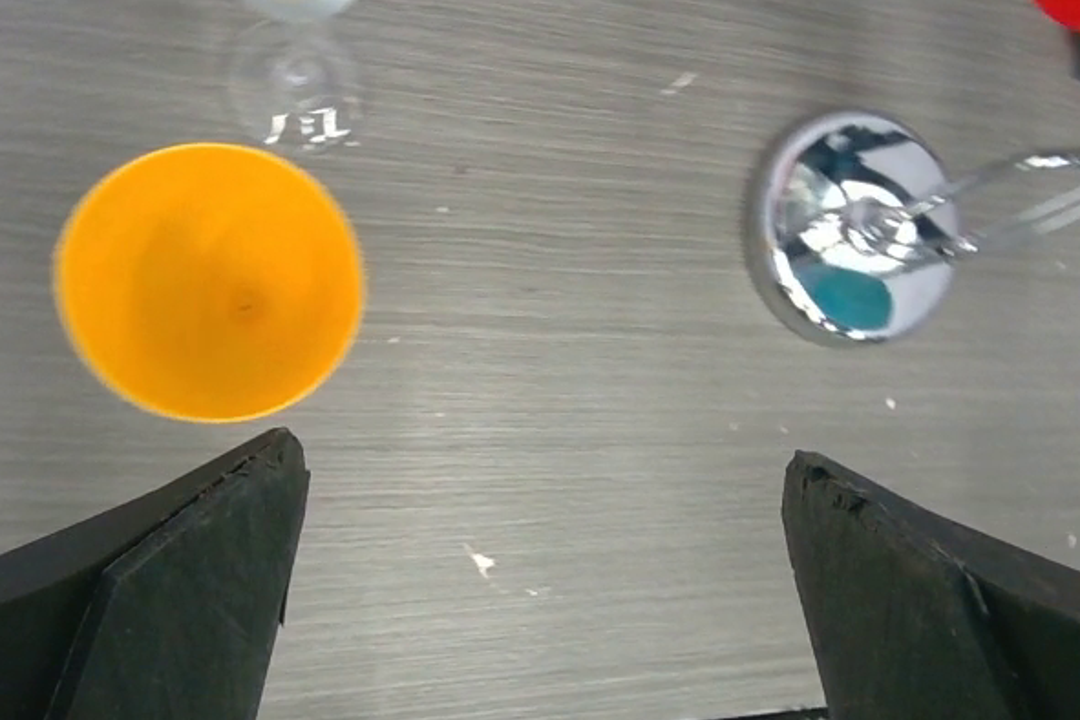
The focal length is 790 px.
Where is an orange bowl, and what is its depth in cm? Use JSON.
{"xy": [211, 267], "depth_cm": 30.3}
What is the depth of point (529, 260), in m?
0.432
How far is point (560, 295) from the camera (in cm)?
43.8
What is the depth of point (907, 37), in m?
0.511
